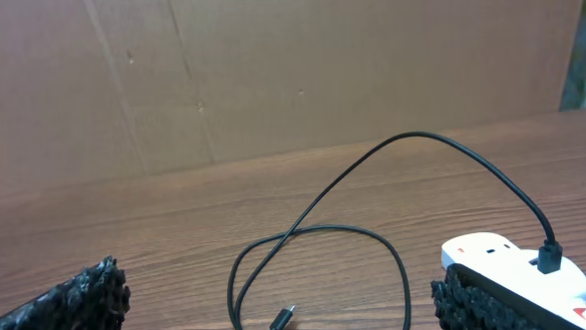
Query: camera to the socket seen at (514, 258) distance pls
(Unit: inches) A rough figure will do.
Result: 10 in
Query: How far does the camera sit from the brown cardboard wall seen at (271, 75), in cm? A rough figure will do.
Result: 58 cm
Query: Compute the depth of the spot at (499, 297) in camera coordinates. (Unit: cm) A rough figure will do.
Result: 7 cm
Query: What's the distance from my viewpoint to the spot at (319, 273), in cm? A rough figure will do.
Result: 35 cm
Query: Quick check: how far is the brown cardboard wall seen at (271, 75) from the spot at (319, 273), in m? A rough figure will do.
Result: 0.37 m
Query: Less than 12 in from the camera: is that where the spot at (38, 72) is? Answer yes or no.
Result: no
